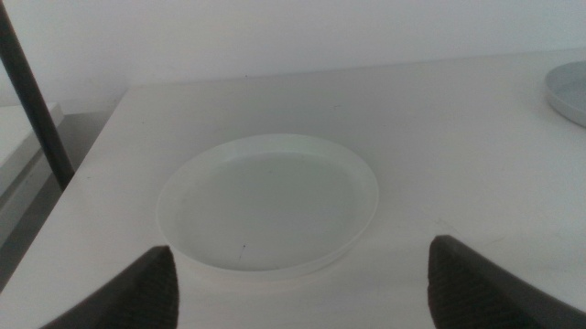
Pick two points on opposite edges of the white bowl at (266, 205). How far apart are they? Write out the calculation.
Real size ≈ 18.4 cm
Opposite edges: (157, 206), (377, 206)
Apparent size = 377 - 157 = 220 px
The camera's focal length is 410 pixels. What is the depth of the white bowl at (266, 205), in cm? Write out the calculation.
Distance = focal length · real size / apparent size = 410 · 18.4 / 220 = 34.3 cm
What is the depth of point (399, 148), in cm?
43.3
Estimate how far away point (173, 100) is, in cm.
57.8
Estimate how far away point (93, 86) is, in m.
0.62
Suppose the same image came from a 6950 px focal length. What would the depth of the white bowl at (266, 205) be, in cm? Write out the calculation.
Distance = focal length · real size / apparent size = 6950 · 18.4 / 220 = 581.3 cm
